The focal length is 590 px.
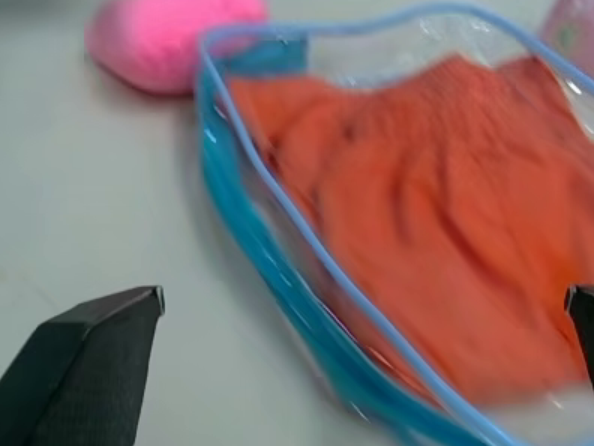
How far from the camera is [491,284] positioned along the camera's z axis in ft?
0.753

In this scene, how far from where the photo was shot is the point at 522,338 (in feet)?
0.705

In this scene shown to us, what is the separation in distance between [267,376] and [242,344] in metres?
0.017

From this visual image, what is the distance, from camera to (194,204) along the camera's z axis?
0.890ft

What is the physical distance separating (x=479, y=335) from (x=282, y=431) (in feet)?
0.259

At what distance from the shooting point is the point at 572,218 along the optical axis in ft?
0.856

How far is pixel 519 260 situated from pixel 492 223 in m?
0.022

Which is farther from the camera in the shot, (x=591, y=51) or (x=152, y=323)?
(x=591, y=51)

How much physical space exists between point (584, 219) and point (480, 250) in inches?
2.32

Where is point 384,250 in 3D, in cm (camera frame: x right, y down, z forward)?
(3.5, 1.1, 23.5)

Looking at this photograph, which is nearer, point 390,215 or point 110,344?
point 110,344

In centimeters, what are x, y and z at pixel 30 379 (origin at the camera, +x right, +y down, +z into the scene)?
(-3.0, 1.7, 6.6)

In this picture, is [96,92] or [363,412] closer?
[363,412]

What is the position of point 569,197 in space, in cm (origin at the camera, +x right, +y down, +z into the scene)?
(12.6, -1.2, 27.0)

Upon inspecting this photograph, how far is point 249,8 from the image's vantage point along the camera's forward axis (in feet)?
1.110

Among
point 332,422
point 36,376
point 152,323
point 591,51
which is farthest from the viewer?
point 591,51

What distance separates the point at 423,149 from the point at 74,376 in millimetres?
238

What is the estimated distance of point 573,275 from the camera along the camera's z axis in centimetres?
23.9

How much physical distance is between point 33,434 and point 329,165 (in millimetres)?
219

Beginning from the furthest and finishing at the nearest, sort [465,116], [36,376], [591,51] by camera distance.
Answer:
[591,51]
[465,116]
[36,376]

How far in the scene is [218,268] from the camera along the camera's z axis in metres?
0.247

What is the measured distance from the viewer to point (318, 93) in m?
0.315

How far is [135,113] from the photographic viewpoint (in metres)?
0.313
